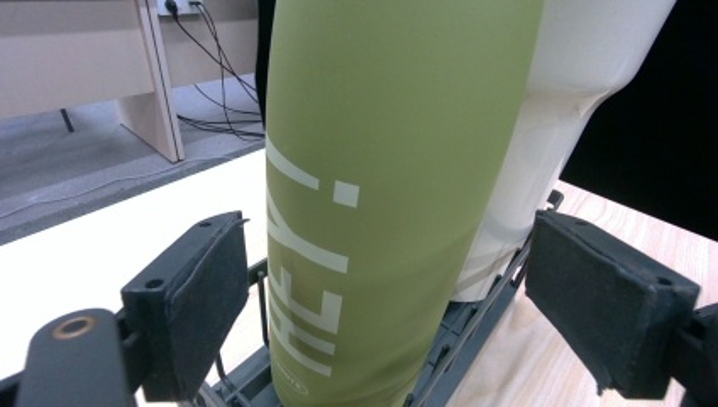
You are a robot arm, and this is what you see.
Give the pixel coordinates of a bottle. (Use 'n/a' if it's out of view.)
(x=385, y=195)

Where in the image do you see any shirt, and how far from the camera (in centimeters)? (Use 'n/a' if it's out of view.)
n/a

